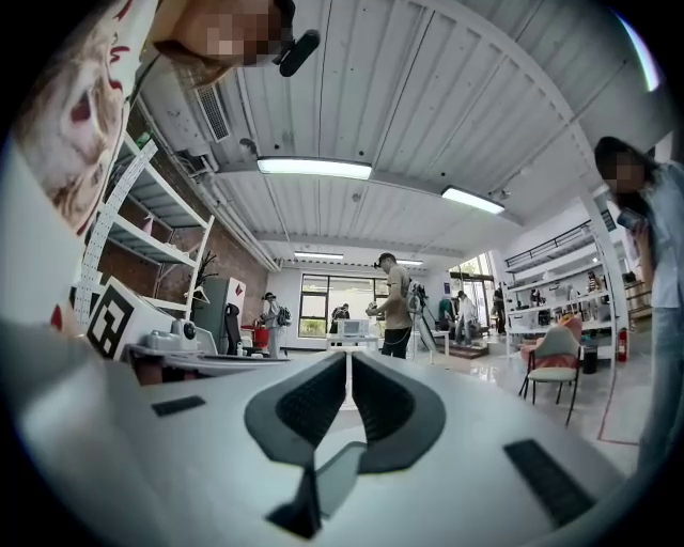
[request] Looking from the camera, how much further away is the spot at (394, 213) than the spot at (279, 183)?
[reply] 0.66 m
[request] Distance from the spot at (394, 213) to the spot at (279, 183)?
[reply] 2.03 m
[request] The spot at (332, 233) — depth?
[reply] 3.58 m
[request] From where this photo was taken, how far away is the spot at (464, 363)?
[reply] 2.72 m
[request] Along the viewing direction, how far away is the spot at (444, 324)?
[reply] 4.90 m
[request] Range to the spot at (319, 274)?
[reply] 5.15 m
